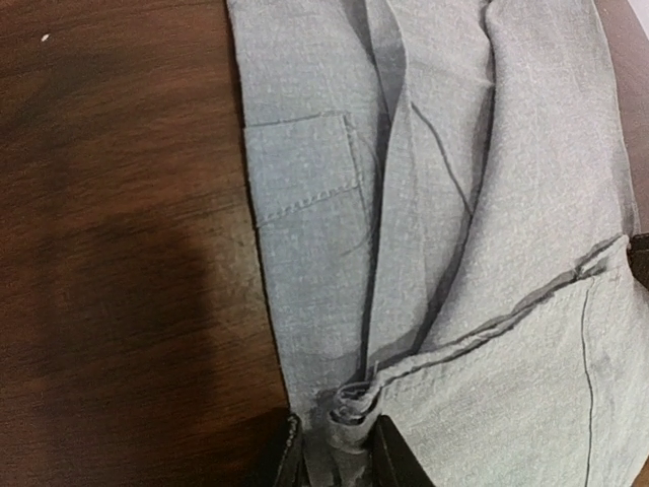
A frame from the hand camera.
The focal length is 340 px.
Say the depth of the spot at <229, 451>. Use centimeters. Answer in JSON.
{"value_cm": 8.7}
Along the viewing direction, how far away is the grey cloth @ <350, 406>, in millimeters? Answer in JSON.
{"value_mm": 91}
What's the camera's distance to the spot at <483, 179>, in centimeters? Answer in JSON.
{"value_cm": 11.7}
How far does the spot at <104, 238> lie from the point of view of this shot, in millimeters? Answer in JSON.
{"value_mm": 81}
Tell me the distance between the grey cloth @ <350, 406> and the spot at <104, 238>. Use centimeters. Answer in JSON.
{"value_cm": 8.4}
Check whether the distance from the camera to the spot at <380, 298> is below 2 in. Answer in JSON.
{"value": false}
